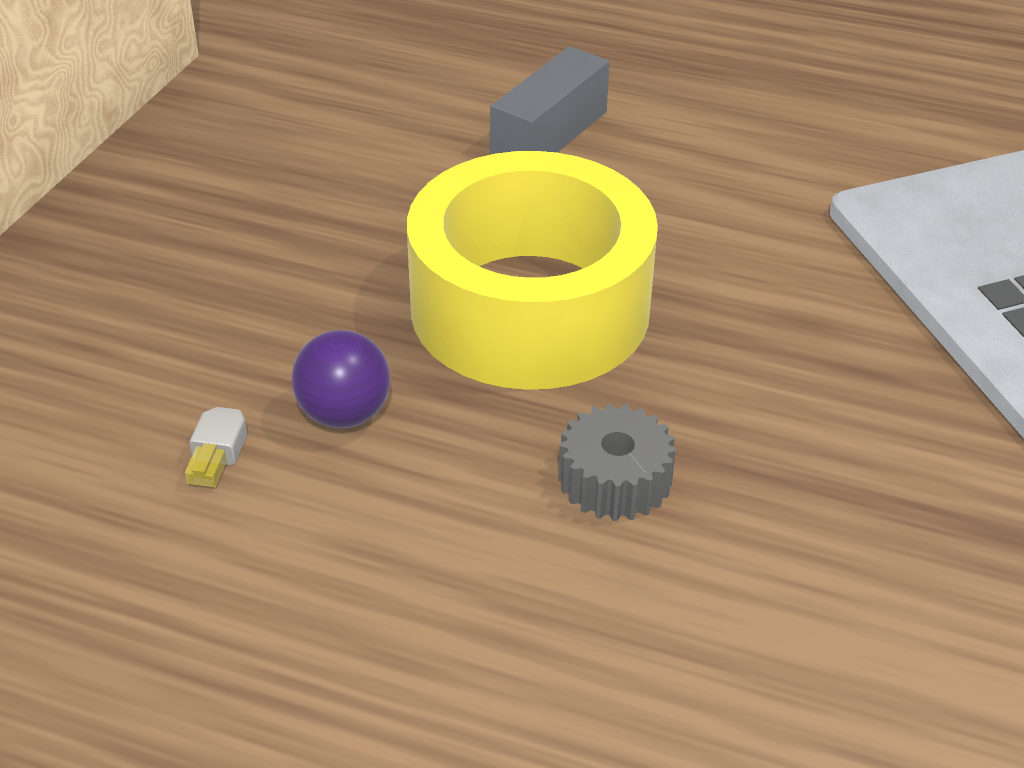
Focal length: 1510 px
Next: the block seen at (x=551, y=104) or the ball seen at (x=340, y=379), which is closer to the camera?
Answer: The ball.
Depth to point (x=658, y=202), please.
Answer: Approx. 739 millimeters.
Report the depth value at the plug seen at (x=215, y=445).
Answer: Approx. 598 millimeters.
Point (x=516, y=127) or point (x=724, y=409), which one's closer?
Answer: Point (x=724, y=409).
